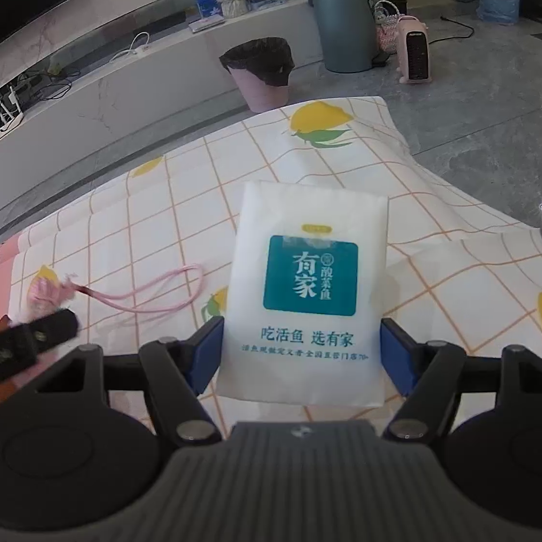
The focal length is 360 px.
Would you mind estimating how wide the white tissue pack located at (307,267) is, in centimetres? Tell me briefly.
6.0 cm wide.

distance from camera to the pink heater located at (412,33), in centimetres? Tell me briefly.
It's 106.0 cm away.

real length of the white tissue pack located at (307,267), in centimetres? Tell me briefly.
Around 9.0 cm, longest side.

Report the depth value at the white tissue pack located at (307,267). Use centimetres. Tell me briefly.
Its depth is about 14.0 cm.

